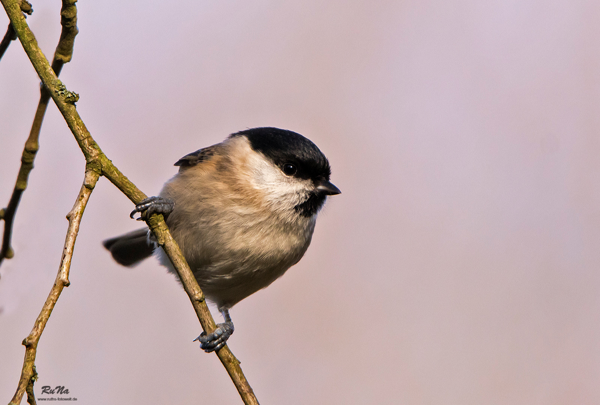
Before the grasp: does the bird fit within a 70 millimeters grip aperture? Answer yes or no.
yes

